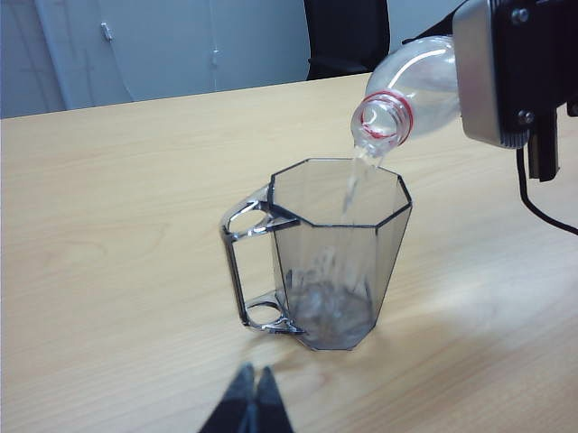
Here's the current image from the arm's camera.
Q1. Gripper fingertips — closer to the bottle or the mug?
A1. mug

